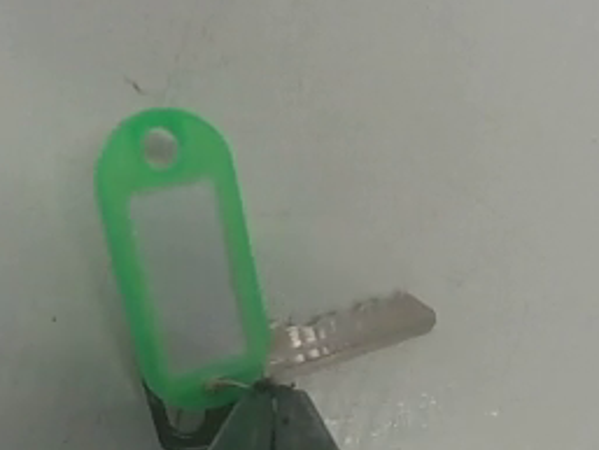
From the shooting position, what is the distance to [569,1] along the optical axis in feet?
0.595

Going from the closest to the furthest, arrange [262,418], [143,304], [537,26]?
[262,418]
[143,304]
[537,26]

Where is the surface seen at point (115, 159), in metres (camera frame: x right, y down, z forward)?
(-0.032, -0.011, 0.157)

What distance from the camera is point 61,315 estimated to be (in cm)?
15.2

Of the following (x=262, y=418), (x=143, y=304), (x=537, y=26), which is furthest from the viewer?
(x=537, y=26)

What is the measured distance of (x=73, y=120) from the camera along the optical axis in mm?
159

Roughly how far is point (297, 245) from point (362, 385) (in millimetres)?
27

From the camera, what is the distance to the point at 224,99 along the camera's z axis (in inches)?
6.49

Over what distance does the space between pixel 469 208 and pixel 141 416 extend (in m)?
0.070

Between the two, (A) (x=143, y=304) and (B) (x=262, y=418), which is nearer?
(B) (x=262, y=418)

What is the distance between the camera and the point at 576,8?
18.1 centimetres

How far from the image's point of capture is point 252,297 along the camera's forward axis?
0.157 meters

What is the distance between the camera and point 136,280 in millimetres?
153

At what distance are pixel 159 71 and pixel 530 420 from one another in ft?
0.299

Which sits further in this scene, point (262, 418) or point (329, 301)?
point (329, 301)

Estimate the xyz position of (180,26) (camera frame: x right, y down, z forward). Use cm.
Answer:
(-2.1, -3.5, 16.6)

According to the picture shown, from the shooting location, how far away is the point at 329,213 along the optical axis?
164mm

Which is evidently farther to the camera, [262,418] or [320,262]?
[320,262]

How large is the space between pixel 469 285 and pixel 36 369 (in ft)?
0.254

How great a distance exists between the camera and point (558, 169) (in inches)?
6.82

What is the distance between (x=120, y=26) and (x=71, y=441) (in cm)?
7.3

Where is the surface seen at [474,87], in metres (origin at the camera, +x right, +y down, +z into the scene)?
(0.033, -0.025, 0.174)

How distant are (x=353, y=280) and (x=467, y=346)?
0.078 feet
